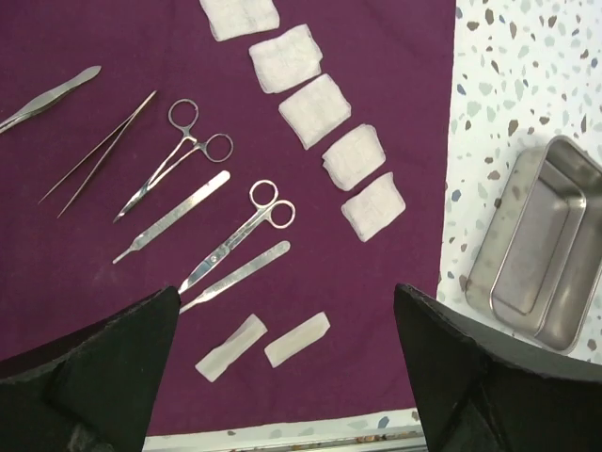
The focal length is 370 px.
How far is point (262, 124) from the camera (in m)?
0.349
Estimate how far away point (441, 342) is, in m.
0.100
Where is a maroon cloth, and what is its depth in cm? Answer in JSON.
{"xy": [388, 49], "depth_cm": 39.5}
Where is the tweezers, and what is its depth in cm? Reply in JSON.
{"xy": [122, 127], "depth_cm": 30.8}
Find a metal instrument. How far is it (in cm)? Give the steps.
Position in the image: (222, 178)
Opposite edges: (113, 263), (228, 172)
Span in pixels = sqrt((228 - 113)^2 + (263 - 172)^2) = 147 px
True span ≈ 12.6 cm
Depth = focal length * true span / span in pixels = 370 * 12.6 / 147 = 31.7 cm
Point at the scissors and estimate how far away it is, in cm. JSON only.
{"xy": [201, 146], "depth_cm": 32.9}
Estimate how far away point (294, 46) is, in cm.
35.8
